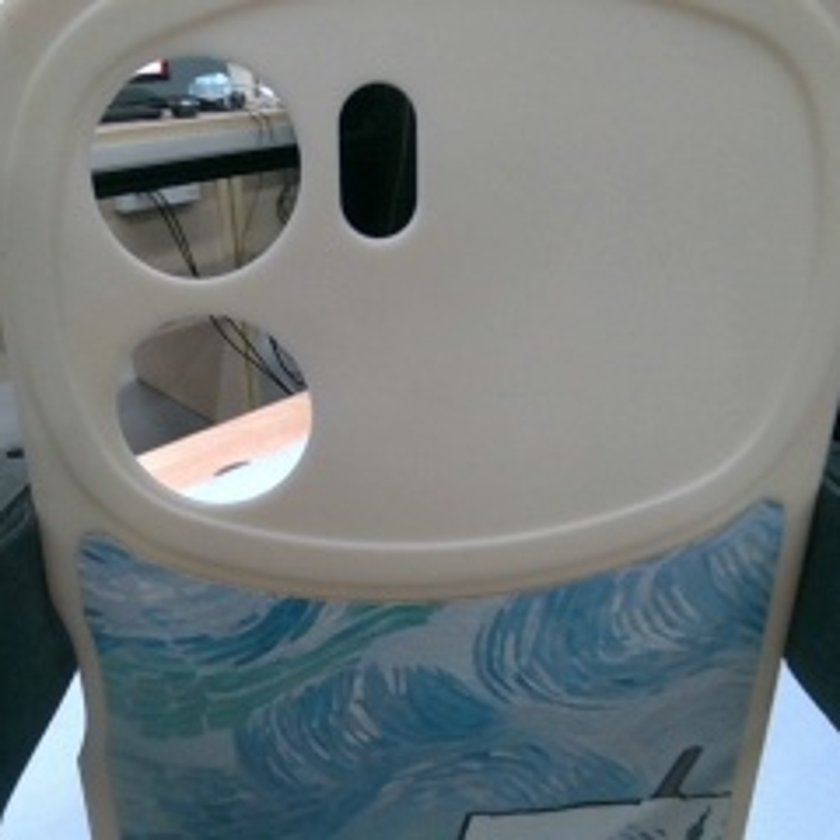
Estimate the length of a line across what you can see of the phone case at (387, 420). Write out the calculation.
Real span ≈ 7.4 cm
Endpoints: (26, 420), (831, 420)
Span in the image = 831 - 26 = 805 px
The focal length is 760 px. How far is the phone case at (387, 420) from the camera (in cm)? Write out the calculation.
Distance from the camera = focal length × real span / span in the image = 760 × 7.4 / 805 = 7.0 cm
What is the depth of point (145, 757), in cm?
7.7
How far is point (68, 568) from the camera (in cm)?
7.4
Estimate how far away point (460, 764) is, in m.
0.077
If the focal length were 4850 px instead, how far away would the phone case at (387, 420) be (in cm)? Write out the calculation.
Distance from the camera = focal length × real span / span in the image = 4850 × 7.4 / 805 = 44.6 cm
